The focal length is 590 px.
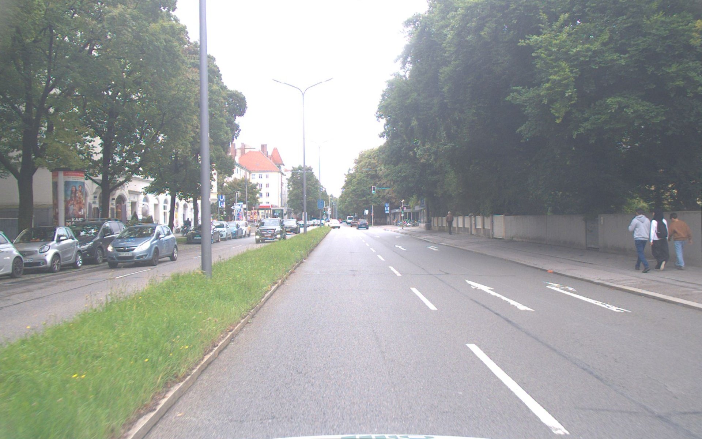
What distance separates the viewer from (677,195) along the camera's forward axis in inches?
747

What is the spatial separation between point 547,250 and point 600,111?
33.4ft

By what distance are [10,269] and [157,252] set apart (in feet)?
16.8

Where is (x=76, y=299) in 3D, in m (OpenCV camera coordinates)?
(-5.86, 1.67, 12.34)

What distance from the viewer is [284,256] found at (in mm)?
17194

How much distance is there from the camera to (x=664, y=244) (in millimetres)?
16703

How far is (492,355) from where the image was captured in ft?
22.2

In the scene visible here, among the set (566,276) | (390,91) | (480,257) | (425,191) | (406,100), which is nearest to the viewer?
(566,276)

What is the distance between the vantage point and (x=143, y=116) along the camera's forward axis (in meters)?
33.5

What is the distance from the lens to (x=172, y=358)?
17.3ft

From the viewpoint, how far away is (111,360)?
5119 mm

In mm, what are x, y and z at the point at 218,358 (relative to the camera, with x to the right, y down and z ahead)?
(-1494, 1472, 6389)

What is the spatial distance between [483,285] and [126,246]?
13656 mm

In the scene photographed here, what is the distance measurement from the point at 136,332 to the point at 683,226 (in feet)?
52.1

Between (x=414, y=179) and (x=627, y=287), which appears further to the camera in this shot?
(x=414, y=179)

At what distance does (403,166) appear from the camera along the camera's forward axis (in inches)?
2206

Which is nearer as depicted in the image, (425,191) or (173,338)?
(173,338)

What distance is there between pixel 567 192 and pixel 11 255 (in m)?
25.6

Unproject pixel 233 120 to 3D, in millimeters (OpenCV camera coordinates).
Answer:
(-10266, -7544, 48963)

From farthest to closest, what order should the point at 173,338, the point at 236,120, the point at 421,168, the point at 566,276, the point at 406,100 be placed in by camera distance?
the point at 421,168 > the point at 236,120 > the point at 406,100 > the point at 566,276 > the point at 173,338

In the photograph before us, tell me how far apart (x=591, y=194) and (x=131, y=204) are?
41610mm

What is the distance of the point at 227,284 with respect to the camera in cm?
1030
